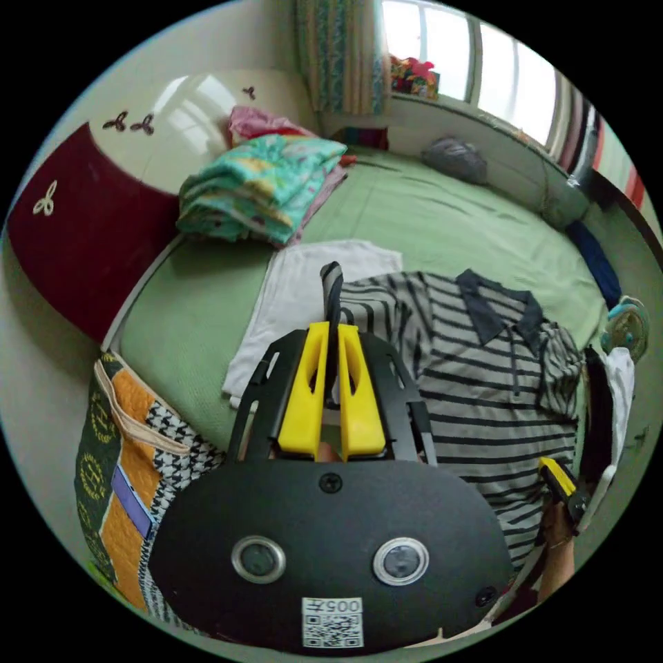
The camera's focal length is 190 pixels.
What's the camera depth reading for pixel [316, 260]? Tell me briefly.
Approximately 45.3 cm.
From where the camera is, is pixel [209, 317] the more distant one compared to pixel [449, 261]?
no
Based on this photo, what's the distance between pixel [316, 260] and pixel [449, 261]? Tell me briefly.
Best guess: 36.0 cm.
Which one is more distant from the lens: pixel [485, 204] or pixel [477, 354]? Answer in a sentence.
Pixel [485, 204] is further away.
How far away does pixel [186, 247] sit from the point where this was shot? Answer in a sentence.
That's 49.6 cm.
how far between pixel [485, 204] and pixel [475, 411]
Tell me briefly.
Just about 106.6 cm.
